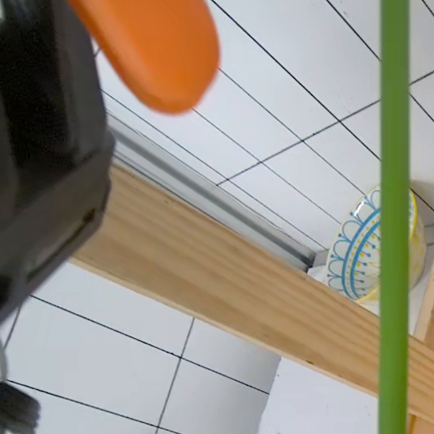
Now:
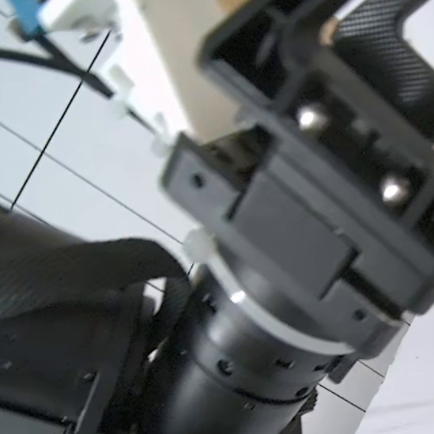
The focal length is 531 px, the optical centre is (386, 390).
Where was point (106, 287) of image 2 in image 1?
moved
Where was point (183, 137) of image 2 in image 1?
moved
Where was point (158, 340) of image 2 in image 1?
moved
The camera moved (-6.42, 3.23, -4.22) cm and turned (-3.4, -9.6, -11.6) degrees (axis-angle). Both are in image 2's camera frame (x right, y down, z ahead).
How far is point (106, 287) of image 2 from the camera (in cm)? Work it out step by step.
In image 1: it moved, so can't triangulate
Depth ≈ 15.5 cm
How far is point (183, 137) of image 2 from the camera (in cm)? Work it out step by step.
In image 1: it moved, so can't triangulate
Depth ≈ 14.2 cm
